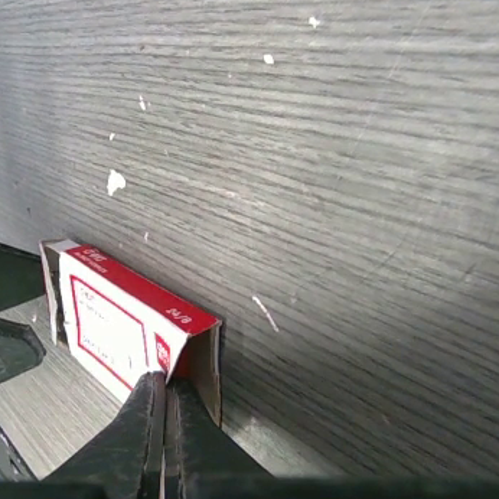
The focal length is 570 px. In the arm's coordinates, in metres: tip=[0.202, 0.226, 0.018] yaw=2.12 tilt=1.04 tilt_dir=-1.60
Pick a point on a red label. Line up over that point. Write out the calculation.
Red label: at (186, 316)
Where the gripper would land: (194, 377)
Offset right in the image ≈ 0.004 m
Offset up in the image ≈ 0.021 m
Image right, in the arm's axes = (cos(yaw), sin(yaw)) = (cos(2.12), sin(2.12)) = (-0.522, 0.853)
Image up, in the arm's axes = (-sin(yaw), cos(yaw)) = (-0.853, -0.522)
Move = offset right · image right + offset up · image up = 0.004 · (-0.522, 0.853) + 0.021 · (-0.853, -0.522) = (-0.020, -0.008) m
New position = tip + move = (0.202, 0.226) + (-0.020, -0.008) = (0.182, 0.218) m
Distance to move = √((-0.020)² + (-0.008)²) = 0.022 m
Already lined up (within 0.02 m)? 0.022 ≥ 0.02, so no
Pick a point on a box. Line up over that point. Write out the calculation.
Box: at (129, 328)
Where the gripper would land: (194, 377)
Offset right in the image ≈ -0.015 m
Offset up in the image ≈ 0.012 m
Image right, in the arm's axes = (cos(yaw), sin(yaw)) = (cos(2.12), sin(2.12)) = (-0.522, 0.853)
Image up, in the arm's axes = (-sin(yaw), cos(yaw)) = (-0.853, -0.522)
Move = offset right · image right + offset up · image up = -0.015 · (-0.522, 0.853) + 0.012 · (-0.853, -0.522) = (-0.002, -0.019) m
New position = tip + move = (0.202, 0.226) + (-0.002, -0.019) = (0.200, 0.207) m
Distance to move = √((-0.002)² + (-0.019)²) = 0.019 m
Already lined up (within 0.02 m)? 0.019 < 0.02, so yes
